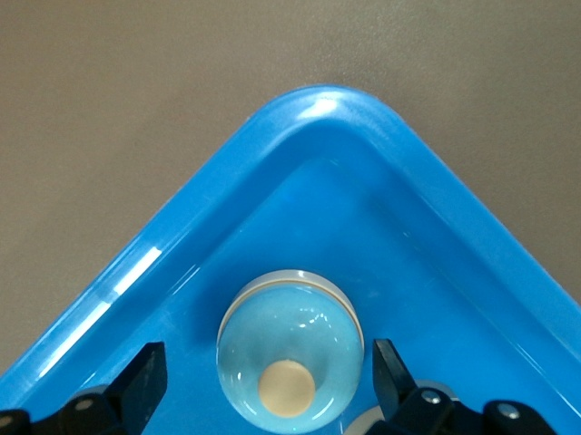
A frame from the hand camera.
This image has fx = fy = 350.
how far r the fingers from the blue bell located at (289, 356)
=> 4.2 centimeters
